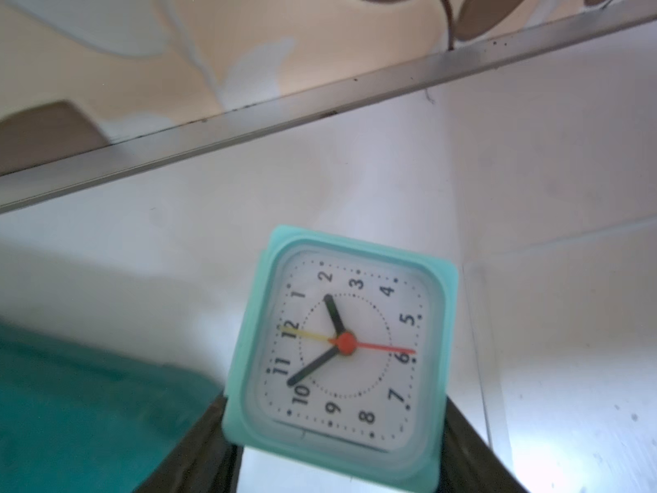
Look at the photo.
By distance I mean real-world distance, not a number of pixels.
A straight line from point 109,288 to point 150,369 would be 5.3 cm long.
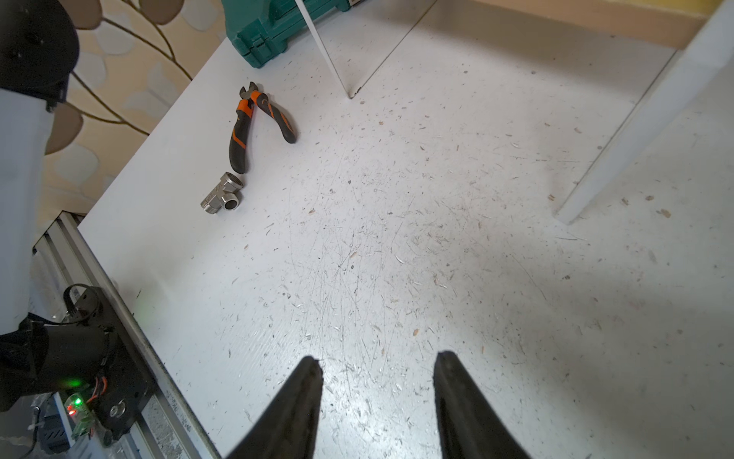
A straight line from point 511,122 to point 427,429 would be 27.7 cm long.
